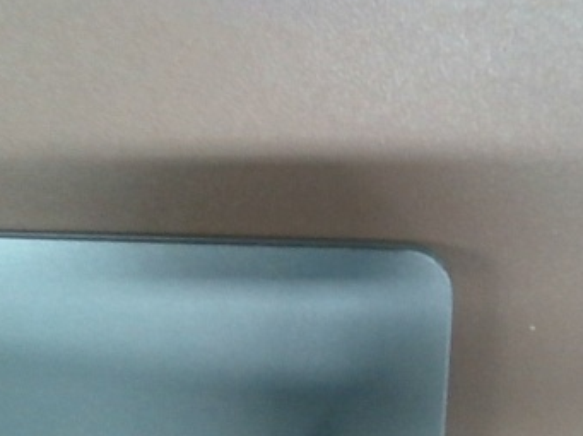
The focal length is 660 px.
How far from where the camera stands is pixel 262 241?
161 millimetres

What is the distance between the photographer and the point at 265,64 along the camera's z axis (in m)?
0.157

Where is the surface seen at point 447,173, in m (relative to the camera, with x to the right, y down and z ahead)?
(0.036, -0.010, 0.154)

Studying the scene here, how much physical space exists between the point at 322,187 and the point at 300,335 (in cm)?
3.5

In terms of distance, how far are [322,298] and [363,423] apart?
1.27 inches

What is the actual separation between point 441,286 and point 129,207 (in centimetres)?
7.8

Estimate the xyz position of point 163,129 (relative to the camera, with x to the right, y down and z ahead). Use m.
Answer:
(-0.030, -0.021, 0.162)

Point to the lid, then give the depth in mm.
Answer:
[105,371], 162 mm

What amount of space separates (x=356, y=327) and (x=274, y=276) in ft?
0.073

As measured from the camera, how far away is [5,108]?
0.547 ft

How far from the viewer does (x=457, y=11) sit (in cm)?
14.9

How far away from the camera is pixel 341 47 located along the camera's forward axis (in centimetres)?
15.4

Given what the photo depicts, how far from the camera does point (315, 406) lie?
155 millimetres

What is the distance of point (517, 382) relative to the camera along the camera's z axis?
15.8 centimetres

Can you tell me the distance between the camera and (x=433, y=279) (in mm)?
147
